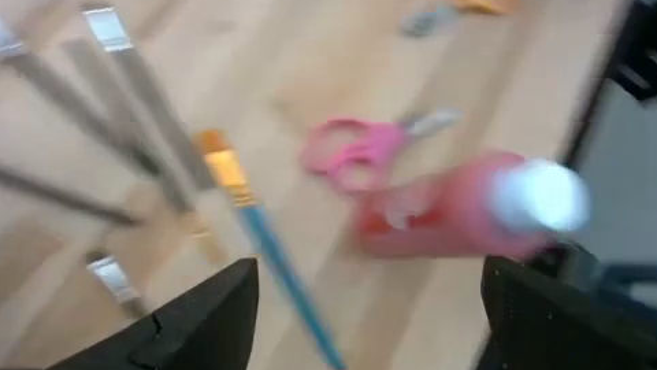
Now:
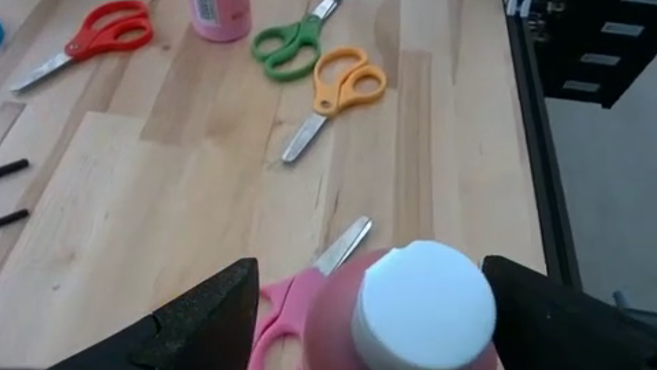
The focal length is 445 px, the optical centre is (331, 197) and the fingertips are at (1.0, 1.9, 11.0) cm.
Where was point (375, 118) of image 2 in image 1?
[488, 32]
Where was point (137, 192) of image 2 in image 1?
out of view
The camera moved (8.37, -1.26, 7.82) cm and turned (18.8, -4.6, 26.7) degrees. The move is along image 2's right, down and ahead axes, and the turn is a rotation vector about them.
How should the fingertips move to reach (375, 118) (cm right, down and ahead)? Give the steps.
In image 1: (488, 32)
Lens distortion: small
Without the rotation = (488, 32) rotated by (-18.8, 4.6, -26.7) degrees = (459, 122)
Parallax in x = 459 - 375 = 84 px
Pixels from centre = 459 - 331 = 128 px
Depth = (focal length × move right - pixels from centre × move ahead) / parallax = (445 × 8.37 - 128 × 7.82) / 84 = (3724.65 - 1000.96) / 84 = 2723.69 / 84 = 32.4 cm
Right of the camera = (x - centre x) × depth / focal length = (375 - 331) × 32.4 / 445 = 3.2 cm
Down from the camera = (y - centre y) × depth / focal length = (118 - 197) × 32.4 / 445 = -5.8 cm
From the fingertips = (right, down, depth) - fingertips = (3.2, -5.8, 32.4) - (1.0, 1.9, 11.0) = (2.2, -7.7, 21.4) cm
Between the fingers? no
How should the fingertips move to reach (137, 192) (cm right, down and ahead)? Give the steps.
In image 1: out of view, so can't triangulate
Depth by eye ≈ 28.3 cm
Right of the camera = (x - centre x) × depth / focal length = (137 - 331) × 28.3 / 445 = -12.3 cm
Down from the camera = (y - centre y) × depth / focal length = (192 - 197) × 28.3 / 445 = -0.3 cm
From the fingertips = (right, down, depth) - fingertips = (-12.3, -0.3, 28.3) - (1.0, 1.9, 11.0) = (-13.3, -2.2, 17.3) cm
Between the fingers? no
